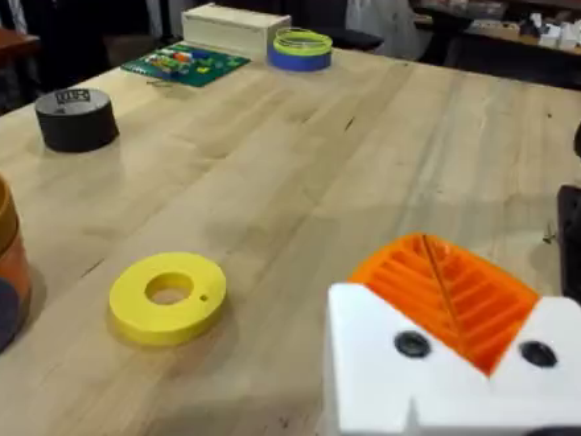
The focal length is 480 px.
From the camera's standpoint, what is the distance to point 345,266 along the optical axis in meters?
0.43

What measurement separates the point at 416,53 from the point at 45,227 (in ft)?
5.05

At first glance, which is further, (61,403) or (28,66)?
(28,66)

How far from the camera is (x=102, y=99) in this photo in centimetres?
59.4

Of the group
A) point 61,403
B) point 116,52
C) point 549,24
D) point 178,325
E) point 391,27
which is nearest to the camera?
point 61,403

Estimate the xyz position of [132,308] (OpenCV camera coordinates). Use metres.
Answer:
(-0.116, 0.067, 0.359)

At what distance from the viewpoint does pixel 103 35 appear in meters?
2.33

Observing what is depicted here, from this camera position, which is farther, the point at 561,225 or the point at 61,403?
the point at 561,225

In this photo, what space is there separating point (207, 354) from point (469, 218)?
0.31 metres

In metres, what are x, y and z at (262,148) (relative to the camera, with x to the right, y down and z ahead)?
(-0.036, -0.087, 0.610)

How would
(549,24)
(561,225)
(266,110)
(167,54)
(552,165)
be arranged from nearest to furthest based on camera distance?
(561,225), (552,165), (266,110), (167,54), (549,24)

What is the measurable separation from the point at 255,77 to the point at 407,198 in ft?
1.34

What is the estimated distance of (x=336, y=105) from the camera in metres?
0.74

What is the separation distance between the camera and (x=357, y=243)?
0.46 m

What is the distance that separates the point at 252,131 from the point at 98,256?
29.1 cm

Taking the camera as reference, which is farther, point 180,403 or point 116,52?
point 116,52

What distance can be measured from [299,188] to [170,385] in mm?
273

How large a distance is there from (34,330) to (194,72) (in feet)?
1.83

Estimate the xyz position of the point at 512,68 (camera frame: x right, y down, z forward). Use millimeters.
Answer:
(836, -563, 1786)

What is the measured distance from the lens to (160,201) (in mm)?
503

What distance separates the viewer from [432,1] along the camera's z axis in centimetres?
175.8

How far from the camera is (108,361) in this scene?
1.108ft

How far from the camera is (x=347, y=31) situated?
4.414 feet
